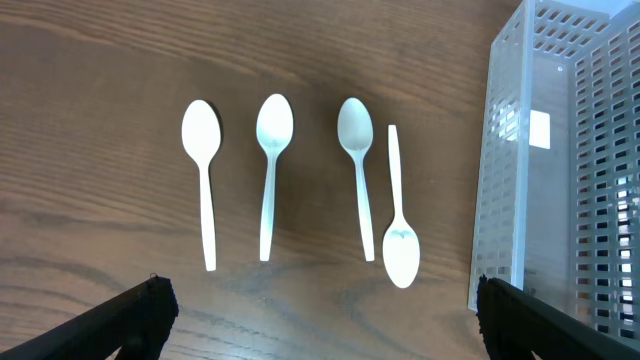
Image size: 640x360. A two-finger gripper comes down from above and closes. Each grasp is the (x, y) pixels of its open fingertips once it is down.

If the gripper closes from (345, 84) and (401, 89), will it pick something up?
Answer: No

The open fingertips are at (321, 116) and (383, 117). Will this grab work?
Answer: Yes

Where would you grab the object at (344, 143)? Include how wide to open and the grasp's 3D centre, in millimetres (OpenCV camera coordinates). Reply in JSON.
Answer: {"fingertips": [[324, 124], [382, 128]], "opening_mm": 63, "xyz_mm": [34, -58, 349]}

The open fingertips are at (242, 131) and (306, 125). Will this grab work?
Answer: Yes

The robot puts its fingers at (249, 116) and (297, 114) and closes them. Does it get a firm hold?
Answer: Yes

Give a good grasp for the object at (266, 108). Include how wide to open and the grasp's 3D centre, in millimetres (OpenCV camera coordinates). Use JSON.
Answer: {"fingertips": [[245, 127], [302, 127]], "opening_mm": 59, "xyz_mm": [-51, -55, 341]}

